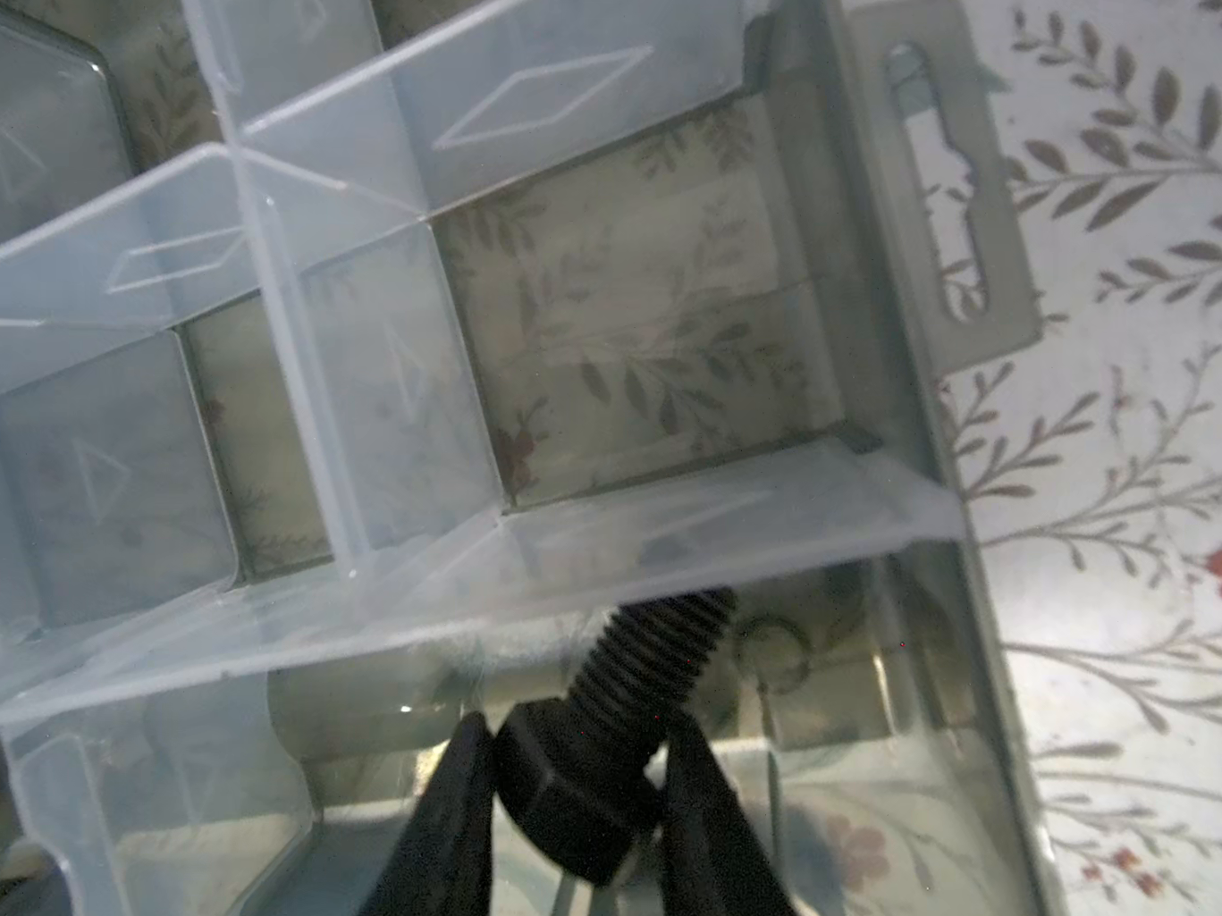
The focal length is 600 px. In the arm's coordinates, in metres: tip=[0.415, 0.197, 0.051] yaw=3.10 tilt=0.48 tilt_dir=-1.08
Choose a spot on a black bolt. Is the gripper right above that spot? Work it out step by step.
Black bolt: pixel (573, 750)
Going straight down, the gripper lands at: (574, 747)
Gap right in the image ≈ 0.003 m
Gap up in the image ≈ 0.006 m
Image right, in the arm's axes = (cos(yaw), sin(yaw)) = (cos(3.10), sin(3.10)) = (-0.999, 0.042)
Image up, in the arm's axes = (-sin(yaw), cos(yaw)) = (-0.042, -0.999)
Move = gap right × image right + gap up × image up = 0.003 × (-0.999, 0.042) + 0.006 × (-0.042, -0.999) = (-0.003, -0.006) m
Goal = tip + move = (0.415, 0.197) + (-0.003, -0.006) = (0.412, 0.191) m
Distance to move = √((-0.003)² + (-0.006)²) = 0.007 m
Lined up (within 0.02 m)? 0.007 < 0.02, so yes
